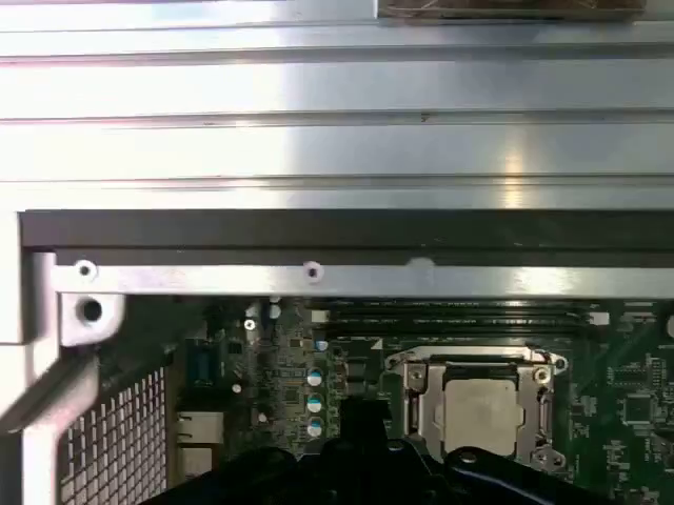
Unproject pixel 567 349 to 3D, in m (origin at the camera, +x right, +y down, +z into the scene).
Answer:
(0.132, 0.052, 0.235)

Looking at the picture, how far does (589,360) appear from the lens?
23.5 cm

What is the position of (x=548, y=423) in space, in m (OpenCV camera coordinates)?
(0.122, 0.095, 0.237)

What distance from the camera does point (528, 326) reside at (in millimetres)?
236

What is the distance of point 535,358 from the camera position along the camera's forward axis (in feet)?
0.77

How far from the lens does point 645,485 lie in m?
0.23

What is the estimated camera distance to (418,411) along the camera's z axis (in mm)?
239

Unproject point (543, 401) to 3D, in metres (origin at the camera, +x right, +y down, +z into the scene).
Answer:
(0.119, 0.082, 0.237)

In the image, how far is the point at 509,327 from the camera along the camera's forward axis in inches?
9.30

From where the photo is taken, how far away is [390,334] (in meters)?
0.24

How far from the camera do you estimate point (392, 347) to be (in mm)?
240

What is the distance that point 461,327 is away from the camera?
0.24 m
